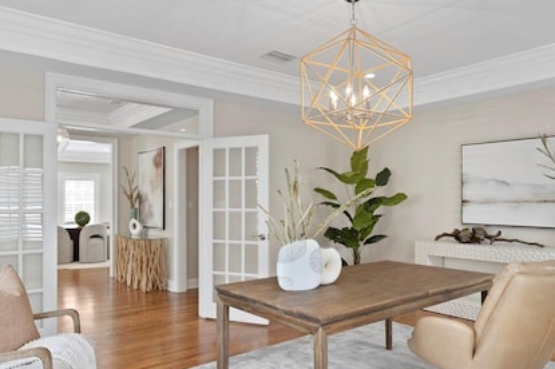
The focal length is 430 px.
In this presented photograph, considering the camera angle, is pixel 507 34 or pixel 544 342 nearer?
pixel 544 342

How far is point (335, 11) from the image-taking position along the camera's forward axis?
315 centimetres

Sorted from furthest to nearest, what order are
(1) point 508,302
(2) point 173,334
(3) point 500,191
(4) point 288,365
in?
1. (3) point 500,191
2. (2) point 173,334
3. (4) point 288,365
4. (1) point 508,302

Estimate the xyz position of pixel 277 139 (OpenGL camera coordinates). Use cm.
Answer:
(-1, 54, -522)

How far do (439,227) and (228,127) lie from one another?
108 inches

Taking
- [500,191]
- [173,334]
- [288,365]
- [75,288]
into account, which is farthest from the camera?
[75,288]

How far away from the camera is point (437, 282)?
103 inches

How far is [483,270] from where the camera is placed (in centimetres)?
484

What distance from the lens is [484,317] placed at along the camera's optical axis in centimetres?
207

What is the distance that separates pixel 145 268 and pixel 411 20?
4630 mm

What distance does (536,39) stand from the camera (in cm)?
378

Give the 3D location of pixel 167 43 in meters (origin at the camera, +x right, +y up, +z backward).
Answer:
(-0.95, 1.21, -3.67)

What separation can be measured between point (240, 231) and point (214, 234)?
0.29 metres

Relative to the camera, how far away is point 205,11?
309cm

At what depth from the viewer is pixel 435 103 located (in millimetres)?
4953

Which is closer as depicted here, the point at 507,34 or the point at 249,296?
the point at 249,296

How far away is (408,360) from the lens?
3301 mm

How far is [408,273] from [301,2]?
2.00 meters

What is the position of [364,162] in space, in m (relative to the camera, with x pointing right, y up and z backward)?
(1.01, 0.25, -5.08)

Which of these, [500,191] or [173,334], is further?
[500,191]

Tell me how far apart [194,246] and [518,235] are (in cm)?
414

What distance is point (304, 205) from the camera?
5398 millimetres

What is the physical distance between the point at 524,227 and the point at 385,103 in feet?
7.08
